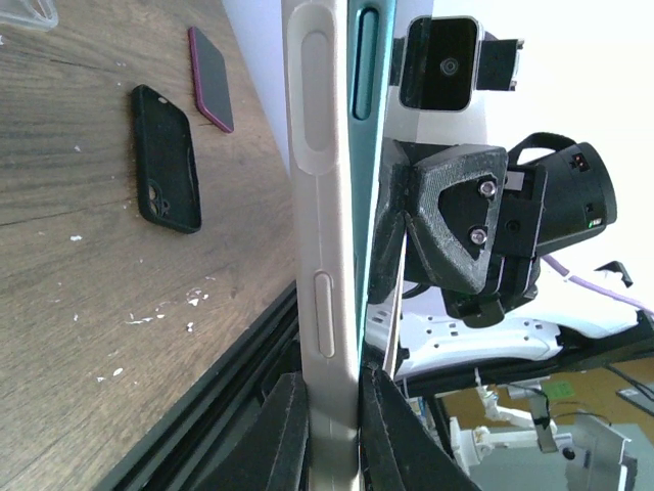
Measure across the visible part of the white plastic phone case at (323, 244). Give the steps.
Actual span ≈ 1.0 cm
Opposite edges: (297, 245), (351, 243)
Span in pixels = √((351 - 297)² + (245 - 243)²) = 54 px
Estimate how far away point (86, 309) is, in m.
0.29
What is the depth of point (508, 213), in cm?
19.3
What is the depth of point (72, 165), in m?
0.31
